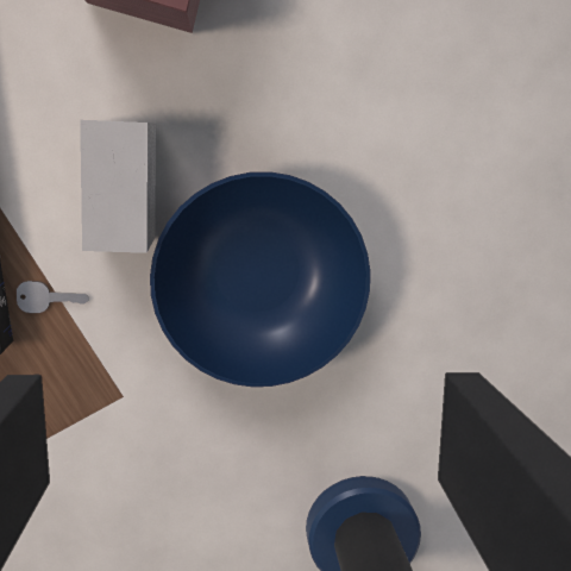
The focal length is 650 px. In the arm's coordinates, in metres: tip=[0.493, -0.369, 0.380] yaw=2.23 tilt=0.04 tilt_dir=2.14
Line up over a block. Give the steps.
Block: pixel (118, 186)
Where the gripper would land: (224, 214)
Error right in the image: about -0.066 m
Error up in the image: about 0.024 m
Image right, in the arm's axes = (cos(yaw), sin(yaw)) = (cos(2.23), sin(2.23)) = (-0.612, 0.790)
Image up, in the arm's axes = (-sin(yaw), cos(yaw)) = (-0.790, -0.612)
Move = error right * image right + error up * image up = -0.066 * (-0.612, 0.790) + 0.024 * (-0.790, -0.612) = (0.021, -0.067) m
Target = tip + move = (0.493, -0.369) + (0.021, -0.067) = (0.514, -0.436) m
Length of the move = sqrt(0.021^2 + (-0.067)^2) = 0.070 m
Lined up before the move (within 0.02 m)? 0.070 >= 0.02, so no
